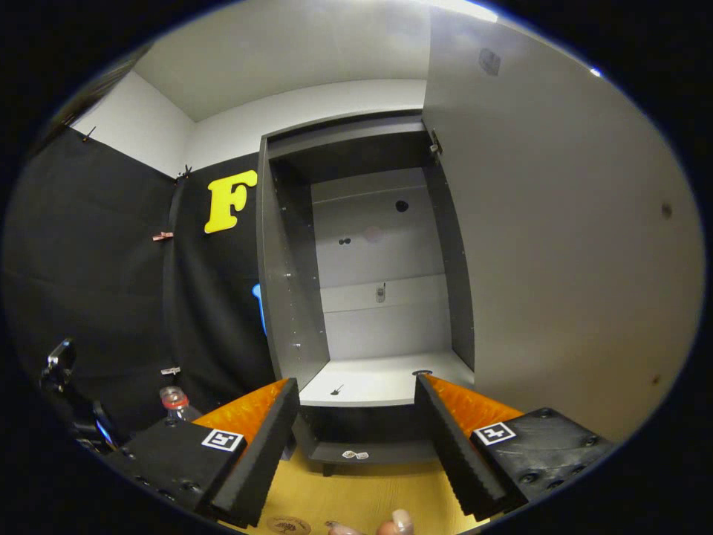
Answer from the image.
Checking: how far is the surface at [460, 316] from my camera right now? Reply in plain English. The surface at [460, 316] sits about 48.1 cm away.
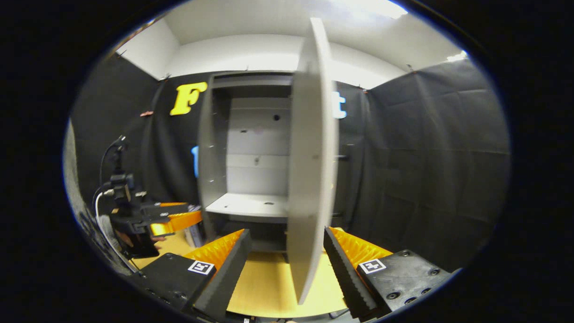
Checking: how far is the surface at [383, 151] from my camera right now? Reply in plain English. The surface at [383, 151] sits about 94.6 cm away.
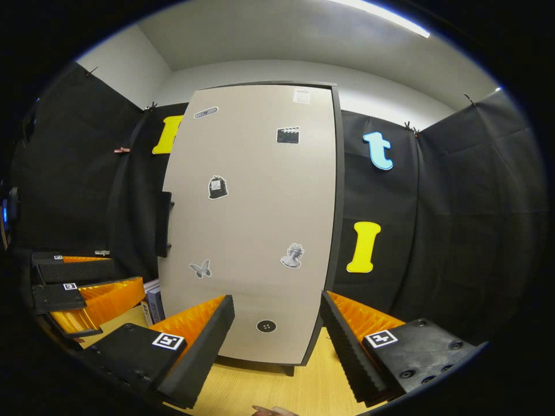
Checking: how far is the surface at [286, 211] from my camera right now? Reply in plain English. The surface at [286, 211] sits about 32.3 cm away.
